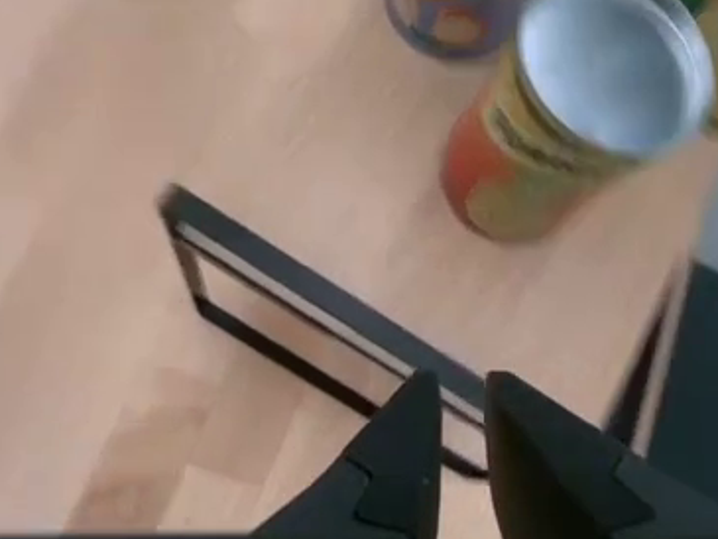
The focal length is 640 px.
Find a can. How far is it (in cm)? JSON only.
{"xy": [595, 97], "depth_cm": 20.5}
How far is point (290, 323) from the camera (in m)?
0.407
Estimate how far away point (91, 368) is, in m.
0.378
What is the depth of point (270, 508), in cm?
38.2
